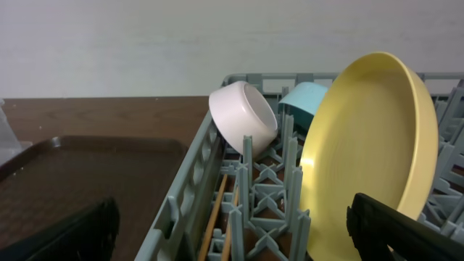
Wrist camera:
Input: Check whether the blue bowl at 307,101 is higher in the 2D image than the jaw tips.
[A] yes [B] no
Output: A
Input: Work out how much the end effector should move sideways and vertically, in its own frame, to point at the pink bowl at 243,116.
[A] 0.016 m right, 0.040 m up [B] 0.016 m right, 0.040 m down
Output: B
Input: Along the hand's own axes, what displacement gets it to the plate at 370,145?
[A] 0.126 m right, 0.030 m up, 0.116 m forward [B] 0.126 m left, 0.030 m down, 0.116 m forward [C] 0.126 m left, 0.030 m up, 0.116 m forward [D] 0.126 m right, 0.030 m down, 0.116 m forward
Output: D
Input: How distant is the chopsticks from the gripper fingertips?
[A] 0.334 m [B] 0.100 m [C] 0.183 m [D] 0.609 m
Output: C
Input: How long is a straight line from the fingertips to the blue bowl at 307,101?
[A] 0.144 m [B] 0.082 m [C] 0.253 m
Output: C
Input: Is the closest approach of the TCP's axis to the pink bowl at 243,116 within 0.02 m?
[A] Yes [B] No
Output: B
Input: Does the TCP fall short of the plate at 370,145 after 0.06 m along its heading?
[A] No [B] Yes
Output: B
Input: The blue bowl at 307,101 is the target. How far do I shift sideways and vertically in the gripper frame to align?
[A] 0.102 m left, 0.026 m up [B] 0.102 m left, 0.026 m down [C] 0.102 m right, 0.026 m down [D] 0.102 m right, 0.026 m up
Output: C
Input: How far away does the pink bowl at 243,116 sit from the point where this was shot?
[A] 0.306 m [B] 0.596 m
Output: A
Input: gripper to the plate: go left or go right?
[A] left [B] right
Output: B
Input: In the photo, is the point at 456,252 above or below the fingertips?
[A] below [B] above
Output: A
